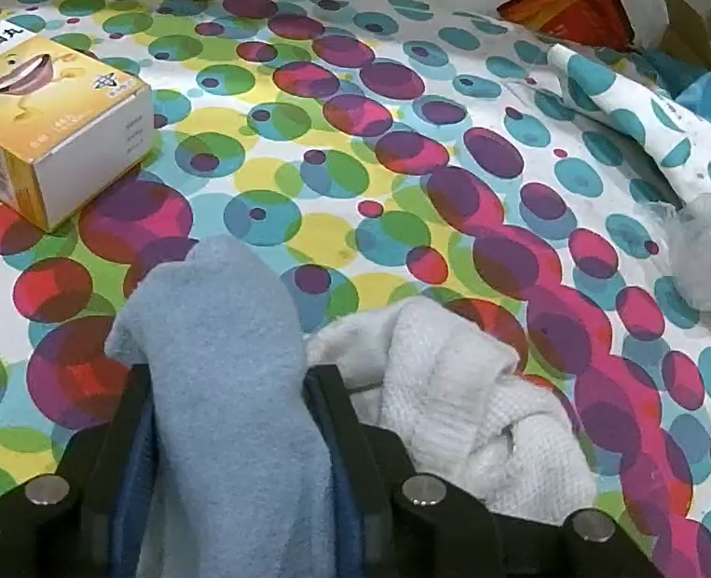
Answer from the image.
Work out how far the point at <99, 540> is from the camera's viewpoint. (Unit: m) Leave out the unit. 0.064
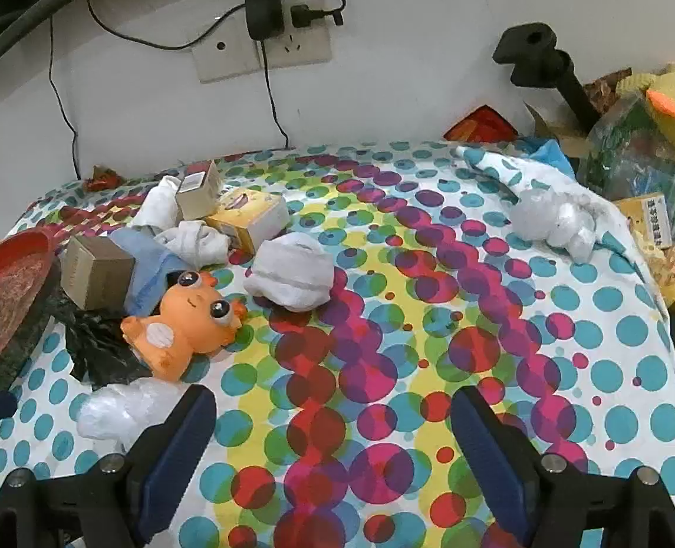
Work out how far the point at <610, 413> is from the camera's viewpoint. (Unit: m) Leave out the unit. 0.159
